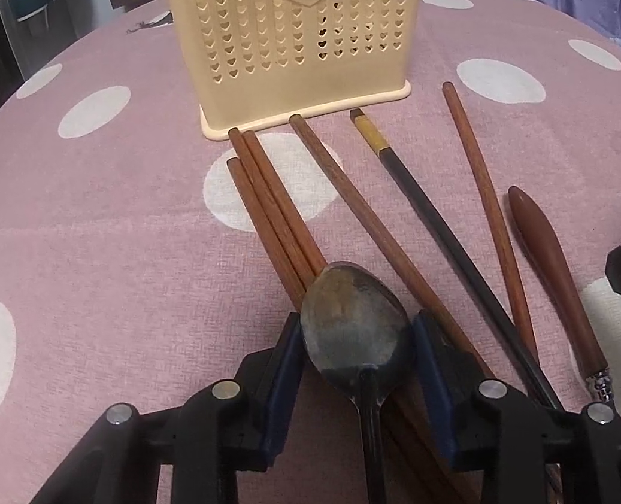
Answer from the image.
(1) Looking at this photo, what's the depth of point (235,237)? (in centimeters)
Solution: about 16.0 cm
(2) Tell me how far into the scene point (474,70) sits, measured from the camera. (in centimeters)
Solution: about 23.0 cm
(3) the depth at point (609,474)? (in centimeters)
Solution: about 4.1 cm
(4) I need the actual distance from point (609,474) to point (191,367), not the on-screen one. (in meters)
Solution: about 0.132 m
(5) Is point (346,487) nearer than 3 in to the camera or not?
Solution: no
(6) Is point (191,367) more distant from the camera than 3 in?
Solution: yes
